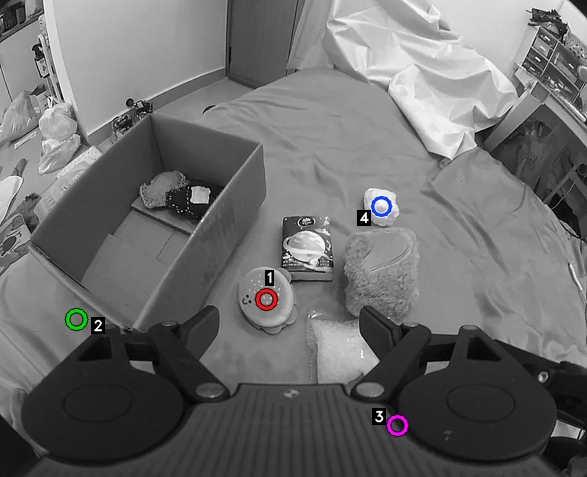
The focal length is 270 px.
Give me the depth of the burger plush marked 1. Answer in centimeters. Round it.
24 centimeters
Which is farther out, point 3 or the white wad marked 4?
the white wad marked 4
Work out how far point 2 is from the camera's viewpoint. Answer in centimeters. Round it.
22 centimeters
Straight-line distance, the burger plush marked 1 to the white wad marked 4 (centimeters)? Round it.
17 centimeters
